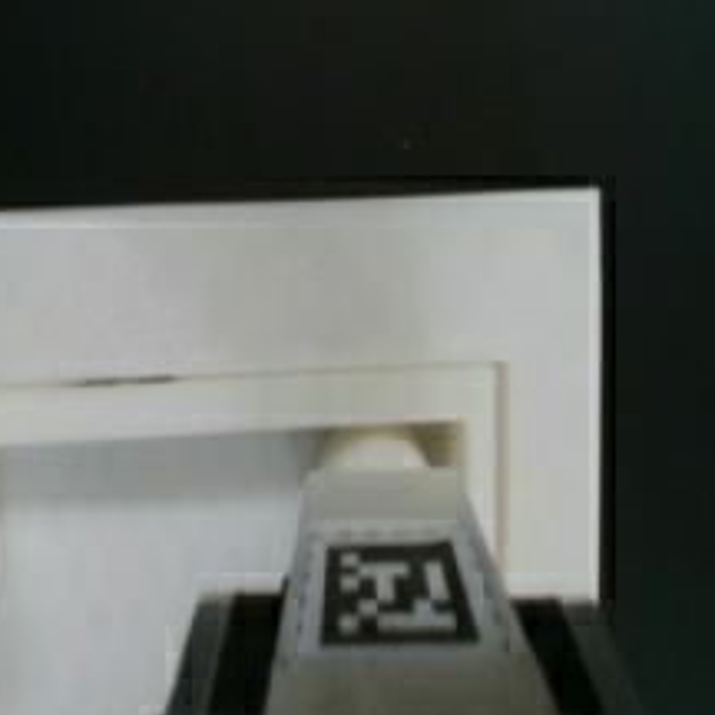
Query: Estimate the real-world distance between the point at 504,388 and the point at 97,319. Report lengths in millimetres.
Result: 88 millimetres
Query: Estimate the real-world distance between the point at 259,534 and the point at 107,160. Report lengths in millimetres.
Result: 68 millimetres
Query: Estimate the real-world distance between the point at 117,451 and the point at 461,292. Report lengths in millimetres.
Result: 93 millimetres
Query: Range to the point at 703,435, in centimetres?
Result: 14.6 centimetres
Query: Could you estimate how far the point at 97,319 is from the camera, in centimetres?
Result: 11.1 centimetres
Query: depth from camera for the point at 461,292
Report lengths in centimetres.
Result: 11.3 centimetres
